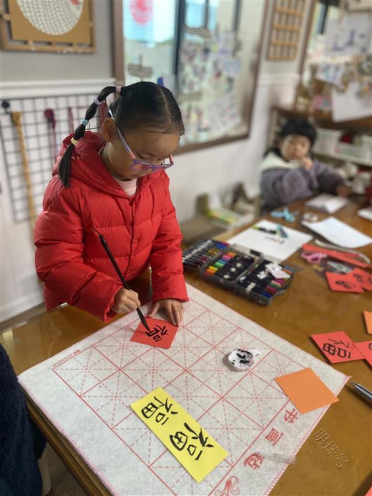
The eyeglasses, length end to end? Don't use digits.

One hundred forty-six millimetres

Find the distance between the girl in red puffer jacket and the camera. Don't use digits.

One thousand one hundred eight millimetres

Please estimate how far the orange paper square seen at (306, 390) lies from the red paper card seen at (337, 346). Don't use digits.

One hundred sixty-three millimetres

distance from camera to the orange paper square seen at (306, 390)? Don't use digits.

Nine hundred seventy-eight millimetres

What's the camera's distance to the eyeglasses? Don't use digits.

One thousand twenty-four millimetres

